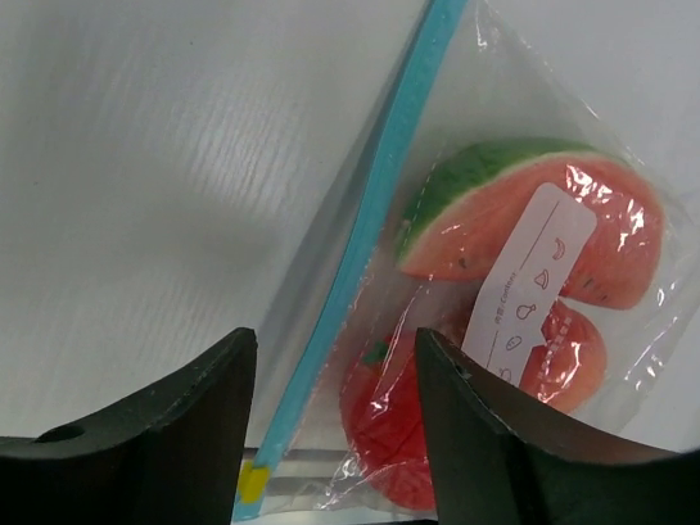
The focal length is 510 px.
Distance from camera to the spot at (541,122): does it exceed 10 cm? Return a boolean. true
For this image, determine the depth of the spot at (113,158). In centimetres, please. 15.6 cm
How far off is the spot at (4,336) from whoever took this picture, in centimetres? 15.5 cm
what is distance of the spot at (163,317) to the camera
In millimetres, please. 179 mm
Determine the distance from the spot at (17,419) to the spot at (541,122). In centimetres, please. 24.8 cm
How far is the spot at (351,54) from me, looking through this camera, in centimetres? 18.4 cm
